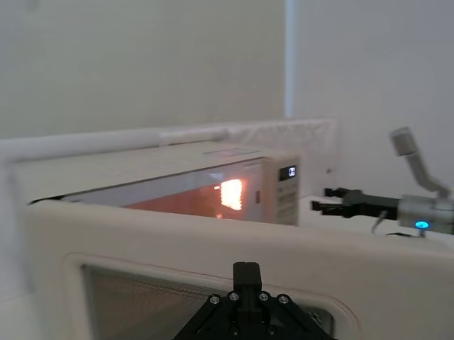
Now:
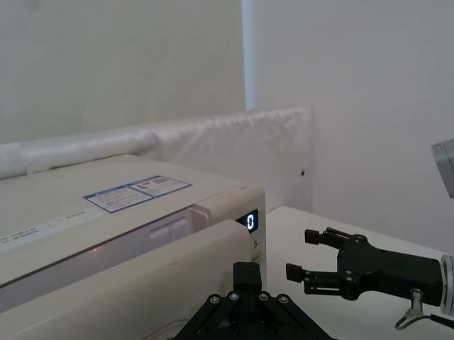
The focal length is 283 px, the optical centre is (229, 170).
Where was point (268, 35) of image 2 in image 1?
[305, 61]
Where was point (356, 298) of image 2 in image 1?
[350, 217]
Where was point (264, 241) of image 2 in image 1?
[298, 186]
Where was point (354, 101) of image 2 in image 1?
[372, 114]
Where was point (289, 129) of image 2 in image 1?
[319, 135]
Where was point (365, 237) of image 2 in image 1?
[360, 191]
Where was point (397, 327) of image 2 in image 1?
[372, 232]
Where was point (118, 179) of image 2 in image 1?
[216, 149]
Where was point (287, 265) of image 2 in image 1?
[312, 201]
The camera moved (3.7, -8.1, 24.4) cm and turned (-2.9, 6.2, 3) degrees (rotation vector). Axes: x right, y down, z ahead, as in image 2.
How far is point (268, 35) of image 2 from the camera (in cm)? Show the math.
Same point in image 1: (305, 61)
Lens distortion: small
Corrected for the turn = (305, 61) rotated by (2.9, -6.2, -3) degrees = (268, 44)
Shift in y = 44 - 35 = 9 px, too small to triangulate
Depth by eye ~ 87.9 cm
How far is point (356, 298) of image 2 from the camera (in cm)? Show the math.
Same point in image 1: (350, 217)
Lens distortion: small
Corrected for the turn = (350, 217) rotated by (2.9, -6.2, -3) degrees = (316, 196)
Shift in y = 196 - 298 = -102 px
Pixels from centre = 196 - 170 = 26 px
Depth = (focal length * move down - pixels from centre * move ahead) / shift = (283 * (-8.1) - 26 * 24.4) / (-102) = (-2292.3 - 634.4) / (-102) = -2926.7 / (-102) = 28.7 cm
